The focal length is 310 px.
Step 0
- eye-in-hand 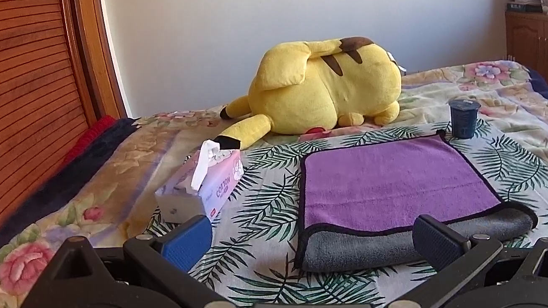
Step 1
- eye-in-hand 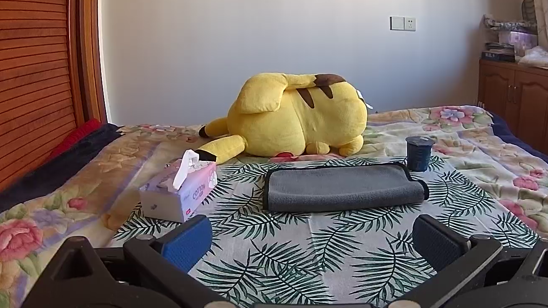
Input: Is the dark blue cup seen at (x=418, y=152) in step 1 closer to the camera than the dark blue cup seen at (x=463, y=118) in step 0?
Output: No
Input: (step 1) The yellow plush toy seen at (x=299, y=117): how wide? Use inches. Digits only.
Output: 8.4
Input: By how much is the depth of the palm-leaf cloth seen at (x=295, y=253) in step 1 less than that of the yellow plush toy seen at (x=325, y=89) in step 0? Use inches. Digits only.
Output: 12.5
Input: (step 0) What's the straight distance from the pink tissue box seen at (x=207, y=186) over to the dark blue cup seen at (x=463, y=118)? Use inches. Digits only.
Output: 18.3
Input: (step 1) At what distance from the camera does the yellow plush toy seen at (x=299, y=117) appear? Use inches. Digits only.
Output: 31.7
